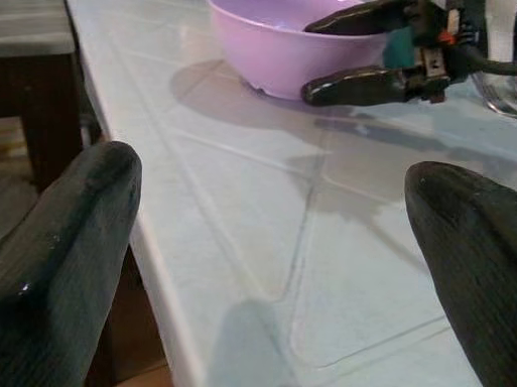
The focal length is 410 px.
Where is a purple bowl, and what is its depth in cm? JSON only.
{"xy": [266, 31], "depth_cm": 26.6}
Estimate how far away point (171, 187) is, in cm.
21.4
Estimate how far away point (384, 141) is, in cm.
27.4
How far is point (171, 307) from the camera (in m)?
0.158
